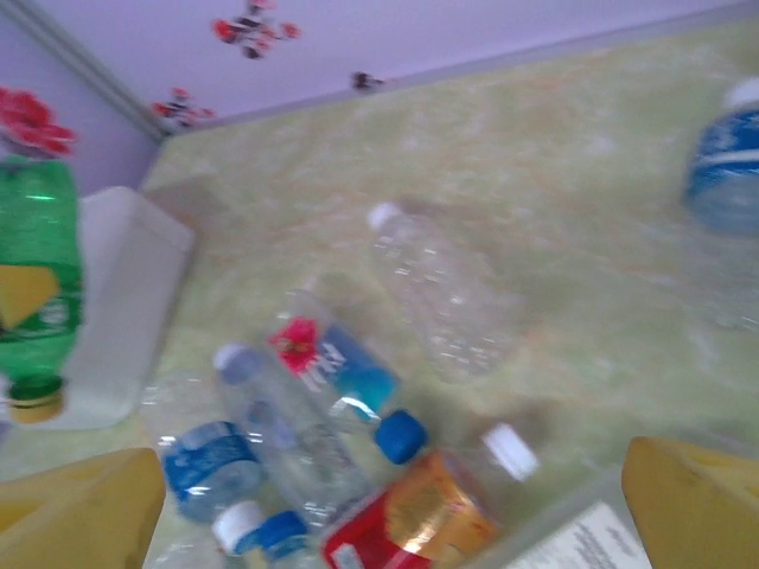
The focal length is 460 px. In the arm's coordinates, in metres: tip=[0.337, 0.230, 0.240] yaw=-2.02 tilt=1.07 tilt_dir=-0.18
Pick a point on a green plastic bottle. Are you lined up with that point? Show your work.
Green plastic bottle: at (38, 190)
Going straight down, the gripper lands at: (546, 530)
Error right in the image ≈ -0.206 m
Error up in the image ≈ 0.163 m
Image right, in the arm's axes = (cos(yaw), sin(yaw)) = (cos(-2.02), sin(-2.02)) = (-0.434, -0.901)
Image up, in the arm's axes = (-sin(yaw), cos(yaw)) = (0.901, -0.434)
Move = error right · image right + error up · image up = -0.206 · (-0.434, -0.901) + 0.163 · (0.901, -0.434) = (0.236, 0.115) m
Goal = tip + move = (0.337, 0.230) + (0.236, 0.115) = (0.573, 0.345) m
Length of the move = √(0.236² + 0.115²) = 0.263 m
Lined up (within 0.02 m)? 0.263 ≥ 0.02, so no
